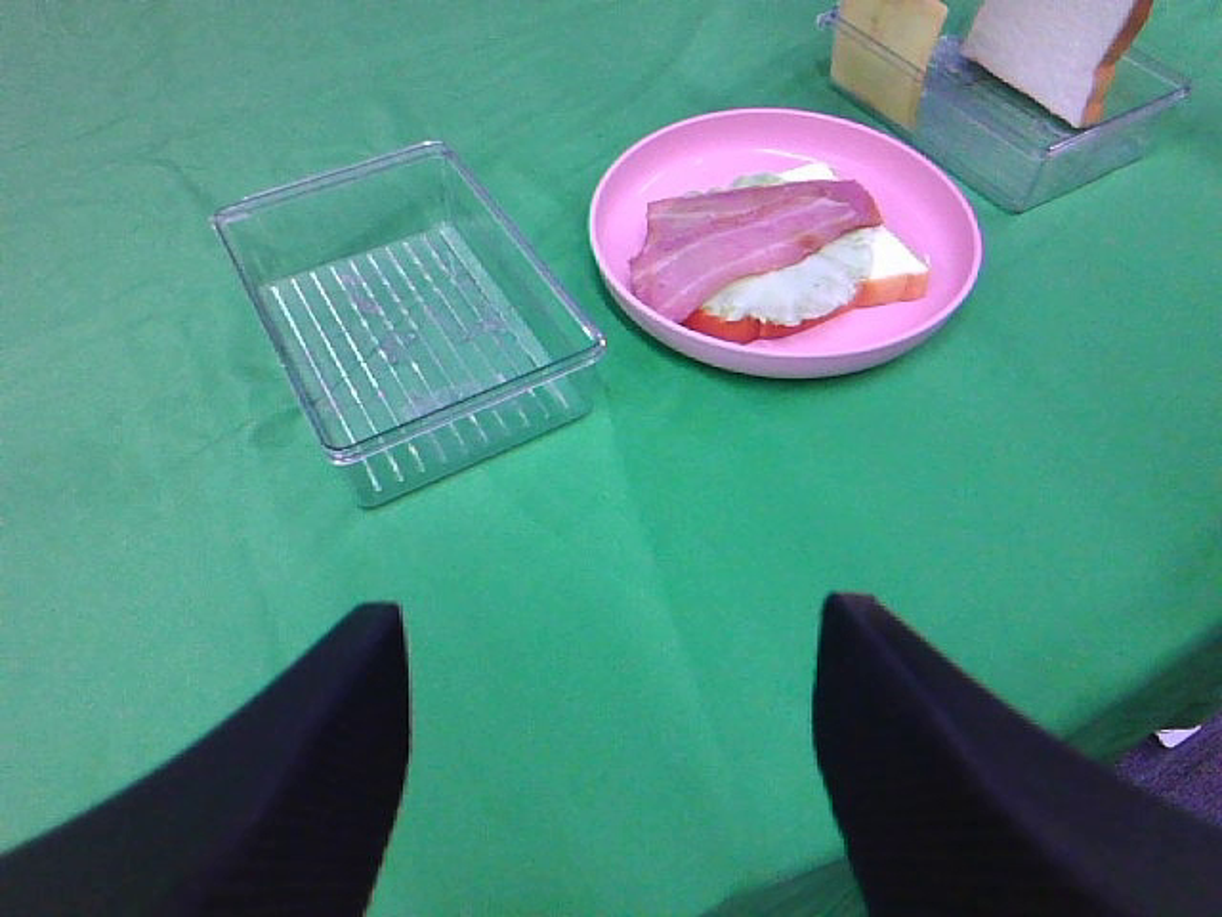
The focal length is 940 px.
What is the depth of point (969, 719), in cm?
8.7
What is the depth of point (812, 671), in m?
0.38
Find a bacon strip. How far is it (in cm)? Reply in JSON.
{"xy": [711, 239], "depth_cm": 49.6}
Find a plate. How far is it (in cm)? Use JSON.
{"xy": [697, 153], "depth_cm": 57.5}
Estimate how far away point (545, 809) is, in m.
0.34
